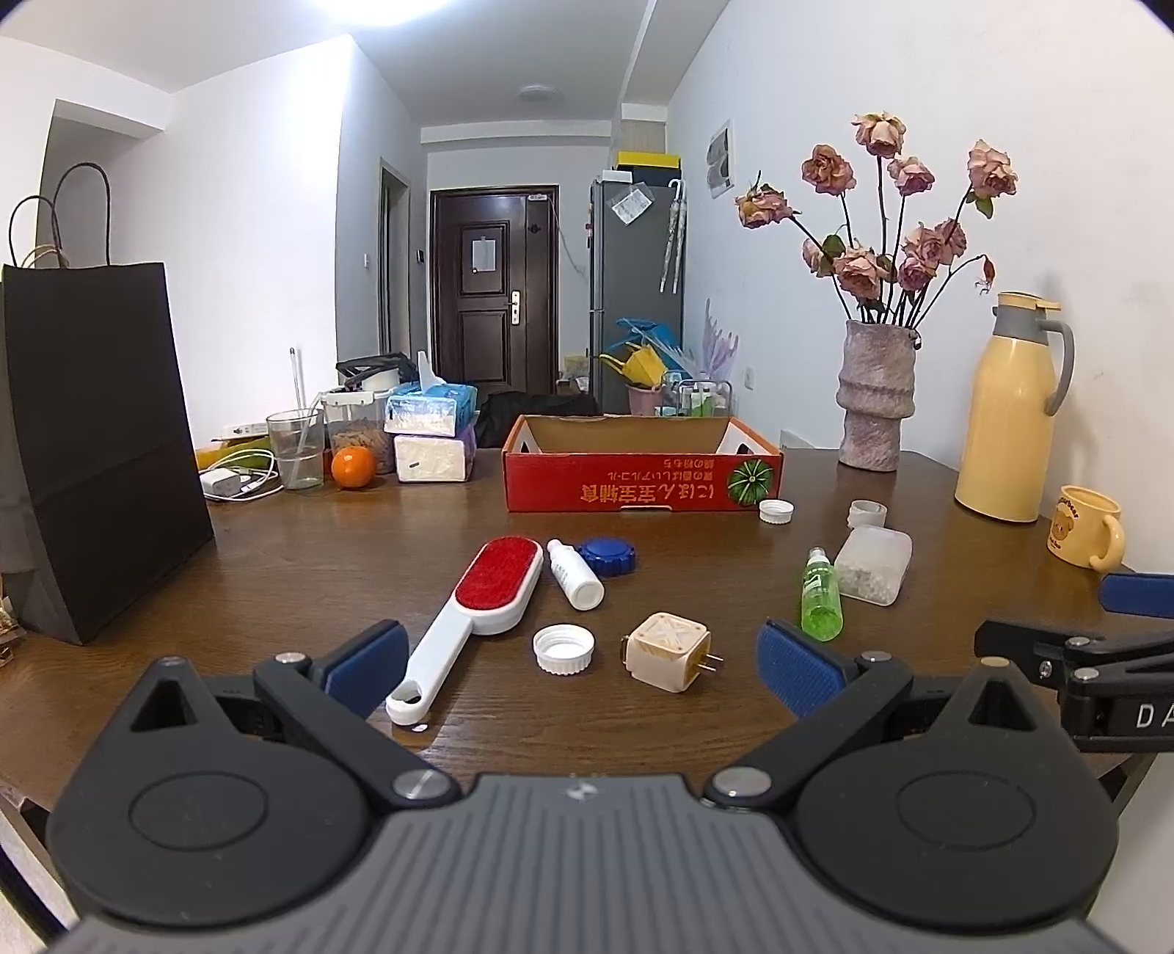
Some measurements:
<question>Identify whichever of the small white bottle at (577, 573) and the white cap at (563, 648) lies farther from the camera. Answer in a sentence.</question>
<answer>The small white bottle is the farther one.</answer>
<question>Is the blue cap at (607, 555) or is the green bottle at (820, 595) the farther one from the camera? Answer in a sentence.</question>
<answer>That's the blue cap.</answer>
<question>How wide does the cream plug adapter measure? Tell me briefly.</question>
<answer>Looks like 5.8 cm.</answer>
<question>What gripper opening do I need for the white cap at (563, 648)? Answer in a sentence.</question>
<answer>It's about 4.1 cm across.</answer>
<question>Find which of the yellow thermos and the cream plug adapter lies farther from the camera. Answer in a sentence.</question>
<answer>The yellow thermos is more distant.</answer>
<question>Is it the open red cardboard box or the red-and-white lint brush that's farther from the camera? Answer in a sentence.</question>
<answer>It's the open red cardboard box.</answer>
